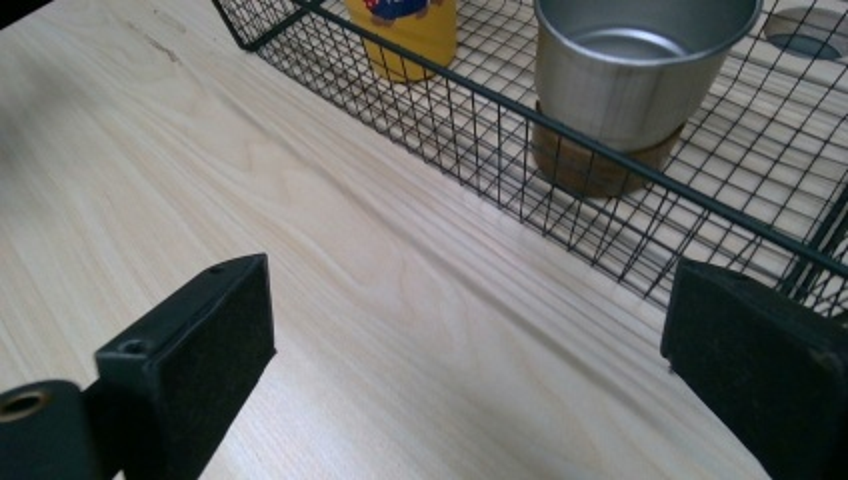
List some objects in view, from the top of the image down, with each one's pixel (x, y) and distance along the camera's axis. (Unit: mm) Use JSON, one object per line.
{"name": "silver metal cup", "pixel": [625, 75], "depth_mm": 149}
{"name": "brown round container", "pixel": [577, 169], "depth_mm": 204}
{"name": "black wire basket", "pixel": [753, 185], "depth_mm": 211}

